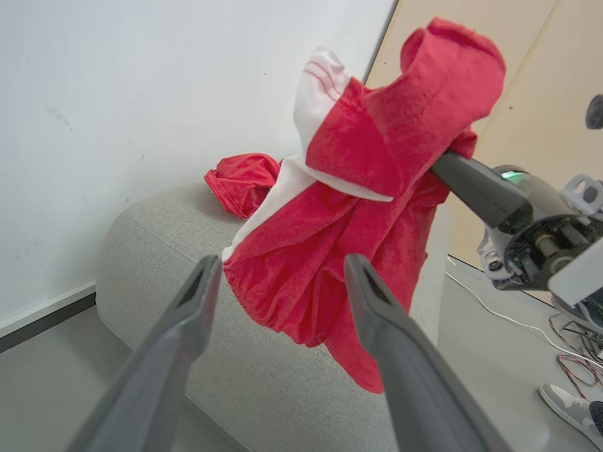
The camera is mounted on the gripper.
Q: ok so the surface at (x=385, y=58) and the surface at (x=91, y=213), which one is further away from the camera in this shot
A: In terms of distance to the camera, between the surface at (x=385, y=58) and the surface at (x=91, y=213) the larger belongs to the surface at (x=385, y=58).
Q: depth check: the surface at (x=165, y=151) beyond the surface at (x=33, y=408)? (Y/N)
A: Y
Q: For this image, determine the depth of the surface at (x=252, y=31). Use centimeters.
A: The z-distance from the camera to the surface at (x=252, y=31) is 74.8 cm.
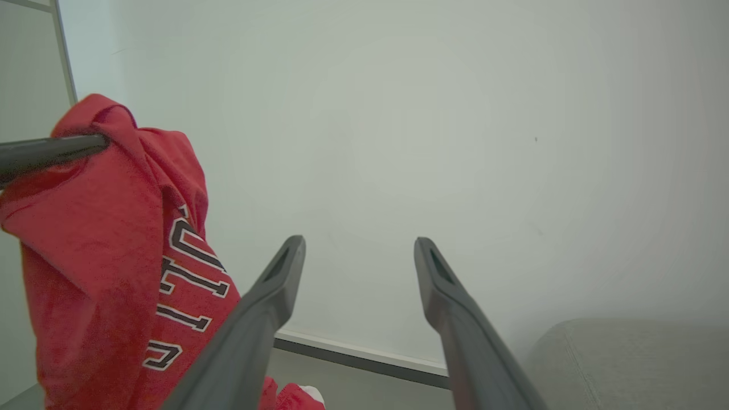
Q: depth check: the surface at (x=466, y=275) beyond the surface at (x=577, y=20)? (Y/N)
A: Y
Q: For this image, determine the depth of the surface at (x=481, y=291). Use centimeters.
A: The z-distance from the camera to the surface at (x=481, y=291) is 59.0 cm.
